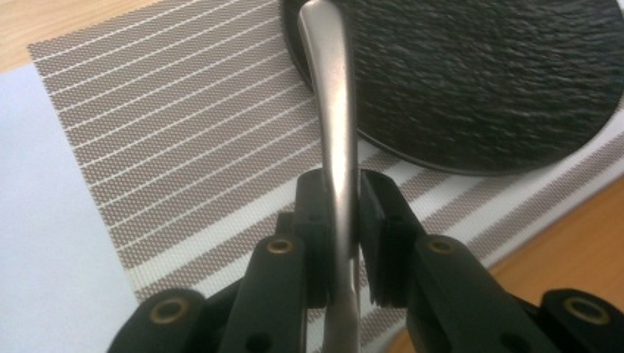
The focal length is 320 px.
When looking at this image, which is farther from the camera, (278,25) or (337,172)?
(278,25)

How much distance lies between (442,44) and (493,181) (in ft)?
0.287

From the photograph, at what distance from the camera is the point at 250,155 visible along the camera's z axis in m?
0.178

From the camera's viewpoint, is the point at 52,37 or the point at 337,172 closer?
the point at 337,172

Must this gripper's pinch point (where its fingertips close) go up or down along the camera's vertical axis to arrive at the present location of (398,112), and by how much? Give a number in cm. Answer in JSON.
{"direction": "up", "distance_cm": 4.1}

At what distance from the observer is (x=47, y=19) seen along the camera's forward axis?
0.651ft

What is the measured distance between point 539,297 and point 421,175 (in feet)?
0.272

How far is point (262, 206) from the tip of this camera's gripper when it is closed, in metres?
0.067

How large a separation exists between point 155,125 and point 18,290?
100mm

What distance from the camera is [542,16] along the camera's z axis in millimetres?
204

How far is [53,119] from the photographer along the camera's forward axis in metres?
0.177

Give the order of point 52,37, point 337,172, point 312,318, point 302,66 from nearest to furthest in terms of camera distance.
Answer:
point 337,172 < point 312,318 < point 302,66 < point 52,37

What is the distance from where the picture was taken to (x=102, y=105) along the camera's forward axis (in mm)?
181

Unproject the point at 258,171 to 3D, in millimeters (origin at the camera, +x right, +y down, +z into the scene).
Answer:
(-29, -2, 175)

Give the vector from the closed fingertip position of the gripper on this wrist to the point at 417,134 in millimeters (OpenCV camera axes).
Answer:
(45, -28, 54)

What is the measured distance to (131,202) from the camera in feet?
0.541

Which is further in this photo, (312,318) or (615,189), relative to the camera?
(615,189)

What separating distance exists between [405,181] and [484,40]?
10.6 cm

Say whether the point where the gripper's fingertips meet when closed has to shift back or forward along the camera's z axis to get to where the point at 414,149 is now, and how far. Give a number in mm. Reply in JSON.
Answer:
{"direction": "forward", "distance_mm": 48}

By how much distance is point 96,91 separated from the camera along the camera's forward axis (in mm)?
184

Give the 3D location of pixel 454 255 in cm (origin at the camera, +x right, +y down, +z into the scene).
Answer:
(3.0, 1.7, 6.7)

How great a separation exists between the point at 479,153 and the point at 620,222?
0.089 meters

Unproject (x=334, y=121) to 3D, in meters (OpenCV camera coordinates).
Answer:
(0.007, -0.016, 0.096)

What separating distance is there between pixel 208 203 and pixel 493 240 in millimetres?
154

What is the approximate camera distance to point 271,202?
16.9cm

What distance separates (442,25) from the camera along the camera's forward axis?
19.7 centimetres

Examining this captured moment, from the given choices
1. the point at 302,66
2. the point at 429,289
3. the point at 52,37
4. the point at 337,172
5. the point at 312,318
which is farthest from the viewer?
the point at 52,37
